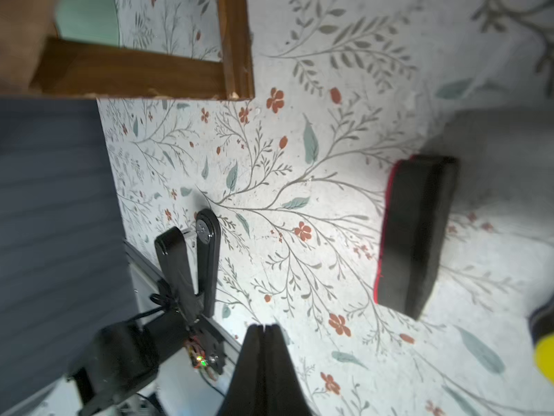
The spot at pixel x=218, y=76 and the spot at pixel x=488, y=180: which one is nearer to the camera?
spot at pixel x=488, y=180
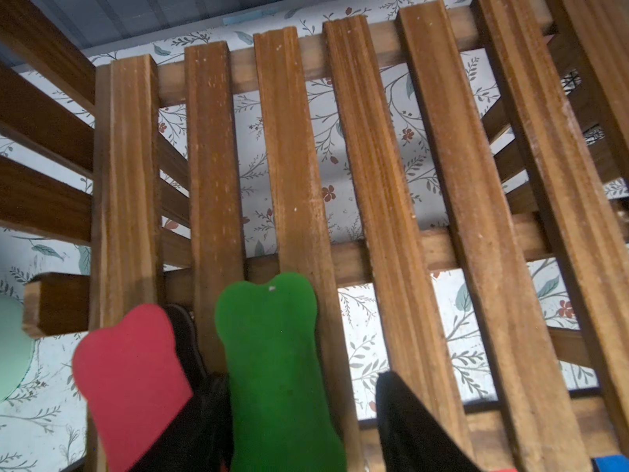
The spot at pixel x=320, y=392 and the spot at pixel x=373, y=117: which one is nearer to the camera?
spot at pixel x=320, y=392
